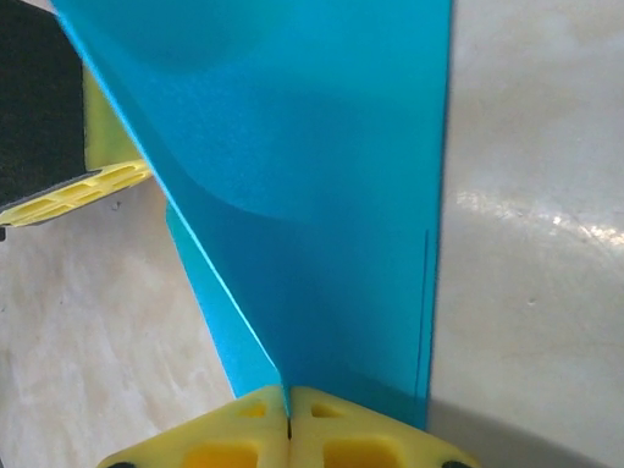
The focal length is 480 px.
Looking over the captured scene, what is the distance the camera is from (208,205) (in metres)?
0.091

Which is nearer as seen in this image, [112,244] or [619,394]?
[619,394]

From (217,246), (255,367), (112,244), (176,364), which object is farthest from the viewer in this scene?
(112,244)

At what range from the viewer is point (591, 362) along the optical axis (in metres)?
0.073

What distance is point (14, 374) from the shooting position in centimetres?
26.4

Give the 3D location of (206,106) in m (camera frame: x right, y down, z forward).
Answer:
(-0.020, -0.024, 0.090)

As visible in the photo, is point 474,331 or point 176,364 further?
point 176,364

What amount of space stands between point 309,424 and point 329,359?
0.064 ft

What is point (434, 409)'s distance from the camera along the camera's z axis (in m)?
0.089

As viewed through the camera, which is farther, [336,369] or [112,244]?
[112,244]

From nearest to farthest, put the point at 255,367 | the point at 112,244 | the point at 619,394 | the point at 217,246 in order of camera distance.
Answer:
the point at 619,394
the point at 217,246
the point at 255,367
the point at 112,244

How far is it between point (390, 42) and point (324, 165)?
0.086 feet

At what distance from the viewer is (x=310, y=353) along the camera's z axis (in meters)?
0.093

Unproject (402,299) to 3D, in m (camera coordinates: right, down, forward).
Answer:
(0.016, 0.012, 0.089)

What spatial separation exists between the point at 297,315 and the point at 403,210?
0.029 metres

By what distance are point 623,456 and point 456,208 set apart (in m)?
0.044

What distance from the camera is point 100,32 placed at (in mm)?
84

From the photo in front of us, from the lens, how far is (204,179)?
9.1cm

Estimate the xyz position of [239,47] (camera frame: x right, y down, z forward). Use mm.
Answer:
(-14, -36, 91)

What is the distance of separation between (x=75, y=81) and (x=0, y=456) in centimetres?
26.6

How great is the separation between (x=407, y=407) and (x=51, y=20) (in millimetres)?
117

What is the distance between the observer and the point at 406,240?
8.9cm

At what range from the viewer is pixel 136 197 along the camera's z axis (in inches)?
6.80
